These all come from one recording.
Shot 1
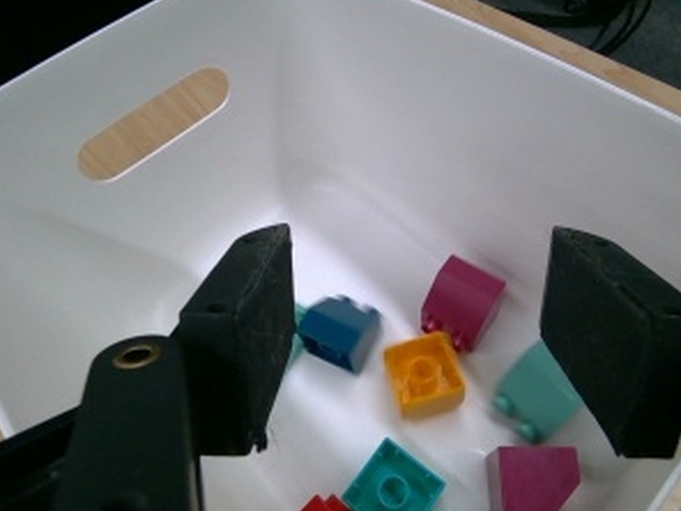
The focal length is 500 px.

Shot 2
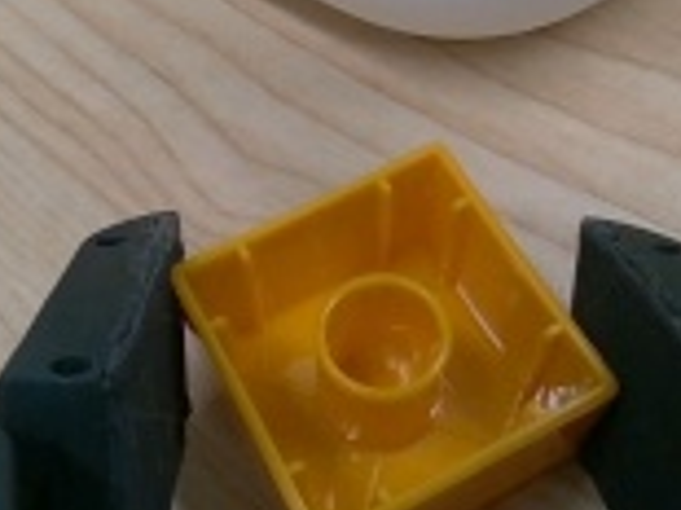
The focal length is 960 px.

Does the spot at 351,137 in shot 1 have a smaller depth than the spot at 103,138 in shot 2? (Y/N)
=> N
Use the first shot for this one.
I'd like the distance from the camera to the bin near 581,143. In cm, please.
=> 16.8 centimeters
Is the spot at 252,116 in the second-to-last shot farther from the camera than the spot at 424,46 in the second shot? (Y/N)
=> Y
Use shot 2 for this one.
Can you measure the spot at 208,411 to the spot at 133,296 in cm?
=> 2.3 centimeters
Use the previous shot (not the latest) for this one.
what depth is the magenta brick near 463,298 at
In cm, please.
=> 24.1 centimeters
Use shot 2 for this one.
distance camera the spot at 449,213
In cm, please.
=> 9.7 centimeters
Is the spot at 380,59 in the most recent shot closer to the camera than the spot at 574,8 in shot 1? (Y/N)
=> Y
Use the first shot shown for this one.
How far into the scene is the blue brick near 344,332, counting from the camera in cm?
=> 24.9 centimeters
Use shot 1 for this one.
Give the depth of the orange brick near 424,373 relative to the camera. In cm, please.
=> 24.1 centimeters
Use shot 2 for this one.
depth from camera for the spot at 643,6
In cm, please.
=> 13.9 centimeters
